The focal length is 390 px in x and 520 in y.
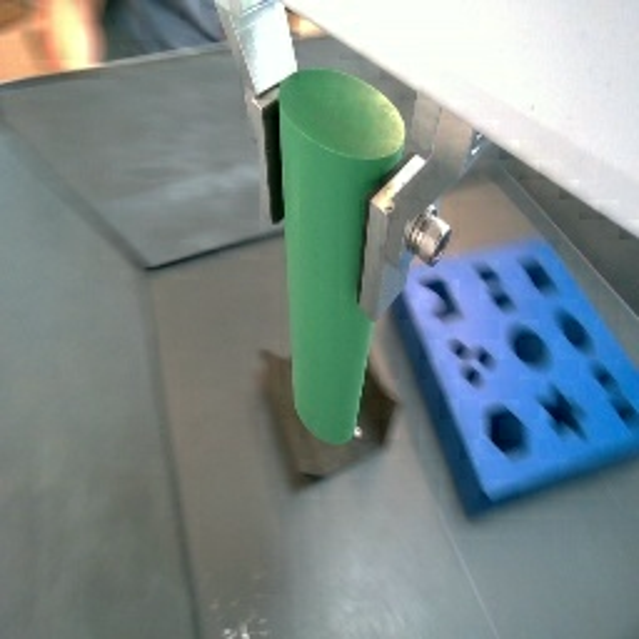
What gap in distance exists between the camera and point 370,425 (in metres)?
0.436

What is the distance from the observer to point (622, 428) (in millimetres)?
401

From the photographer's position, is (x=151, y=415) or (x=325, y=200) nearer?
(x=325, y=200)

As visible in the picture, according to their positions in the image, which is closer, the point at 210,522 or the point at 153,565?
the point at 153,565

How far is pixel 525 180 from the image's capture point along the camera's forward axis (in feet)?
2.221

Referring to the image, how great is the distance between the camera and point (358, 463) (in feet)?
1.386

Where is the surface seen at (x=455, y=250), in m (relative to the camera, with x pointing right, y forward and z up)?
(0.218, 0.593, 0.078)

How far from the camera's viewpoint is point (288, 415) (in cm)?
41.0

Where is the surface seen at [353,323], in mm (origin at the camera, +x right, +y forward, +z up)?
(16, 157, -1)

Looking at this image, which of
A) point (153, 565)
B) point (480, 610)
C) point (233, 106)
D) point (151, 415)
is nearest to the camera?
point (153, 565)

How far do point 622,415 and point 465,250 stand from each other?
255mm

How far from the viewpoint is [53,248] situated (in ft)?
1.453

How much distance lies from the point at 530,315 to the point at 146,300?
0.488 m

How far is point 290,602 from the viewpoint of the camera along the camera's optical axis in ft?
1.163

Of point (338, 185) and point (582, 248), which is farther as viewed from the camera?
point (582, 248)

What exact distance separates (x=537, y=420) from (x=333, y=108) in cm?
38.4

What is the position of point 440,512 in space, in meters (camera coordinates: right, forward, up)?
(0.133, 0.400, -0.150)

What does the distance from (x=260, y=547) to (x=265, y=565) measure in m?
0.013

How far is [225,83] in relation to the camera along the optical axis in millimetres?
566

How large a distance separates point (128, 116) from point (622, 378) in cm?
66.1

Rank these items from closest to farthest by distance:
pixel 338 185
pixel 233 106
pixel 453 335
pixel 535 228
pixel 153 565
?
pixel 338 185, pixel 153 565, pixel 453 335, pixel 233 106, pixel 535 228

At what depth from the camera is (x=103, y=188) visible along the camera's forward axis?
0.528 metres

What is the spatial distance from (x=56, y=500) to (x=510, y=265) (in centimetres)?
53.4
